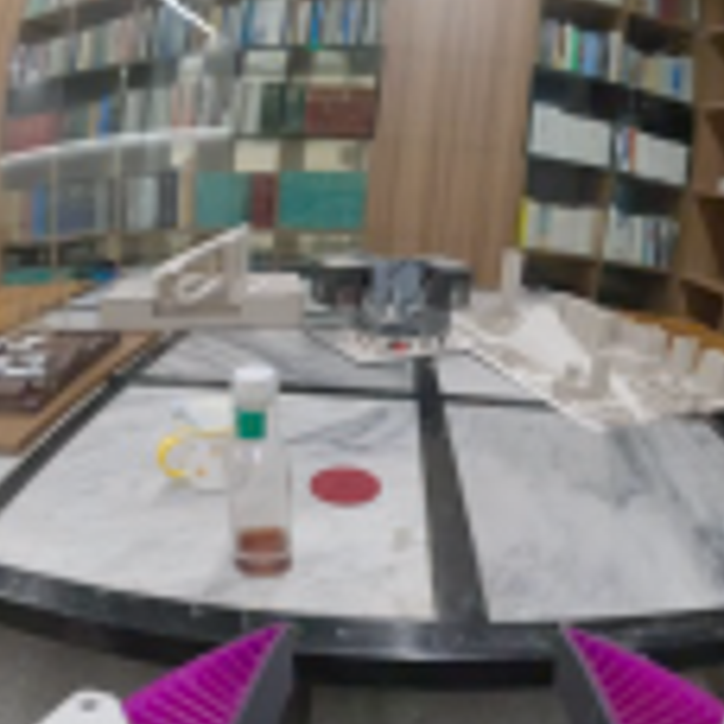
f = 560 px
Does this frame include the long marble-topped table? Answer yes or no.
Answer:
Yes
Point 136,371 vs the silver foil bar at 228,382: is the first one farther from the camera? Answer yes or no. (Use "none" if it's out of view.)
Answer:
none
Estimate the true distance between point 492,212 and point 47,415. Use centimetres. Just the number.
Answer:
229.0
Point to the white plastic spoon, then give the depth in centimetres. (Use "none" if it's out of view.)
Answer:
none
